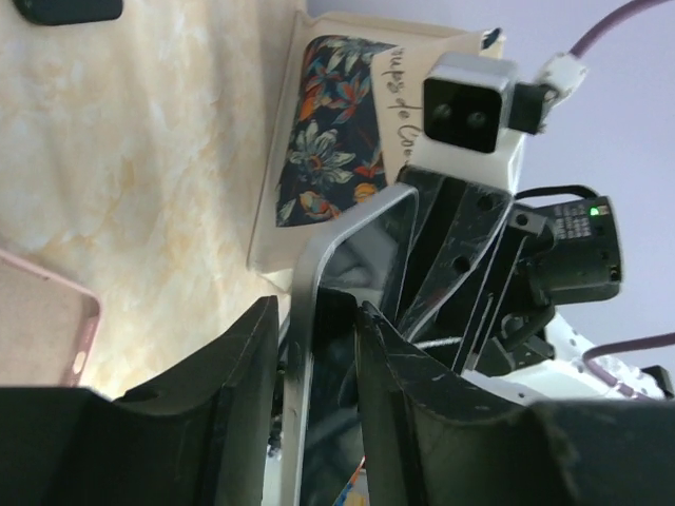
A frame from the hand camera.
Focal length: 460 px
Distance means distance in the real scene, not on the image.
Input: distance the spot at pixel [263, 383] and the spot at pixel [21, 433]
Output: I get 3.6 inches.
Input: Now find how far the spot at pixel [660, 382] is from the spot at pixel [29, 346].
Output: 21.1 inches
Input: distance from the spot at pixel [224, 451] to the spot at pixel [226, 390]?
Output: It's about 0.4 inches.
Input: Say the depth of the spot at pixel [132, 309].
Output: The depth is 11.6 inches.
Input: What's the distance from my viewpoint to the spot at pixel [226, 390]?
Output: The camera is 3.0 inches from the spot at pixel [226, 390].
Input: What's the distance to the spot at pixel [29, 346] from the camera position?
Output: Looks like 8.5 inches.
Input: The spot at pixel [660, 382] and the spot at pixel [21, 433]: which one is nearer to the camera?
Output: It's the spot at pixel [21, 433].
Input: Between the spot at pixel [263, 383] and the spot at pixel [224, 451], what's closest to the camera?
Output: The spot at pixel [224, 451] sits closer.
